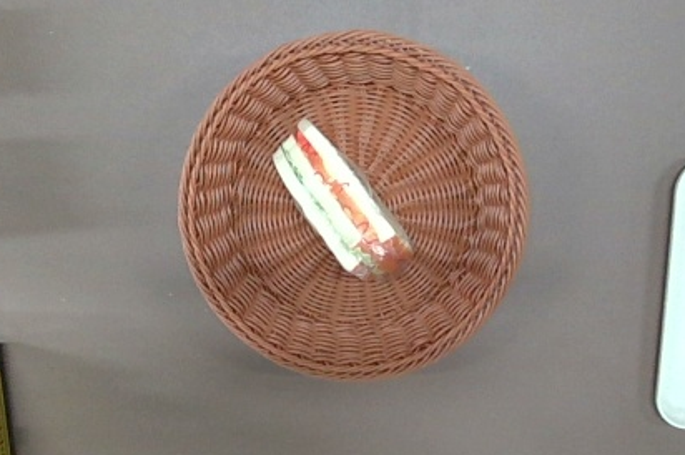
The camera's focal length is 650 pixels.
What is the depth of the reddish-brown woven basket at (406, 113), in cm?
54.3
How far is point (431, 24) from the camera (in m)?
0.557
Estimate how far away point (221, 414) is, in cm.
64.6
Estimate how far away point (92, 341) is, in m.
0.630
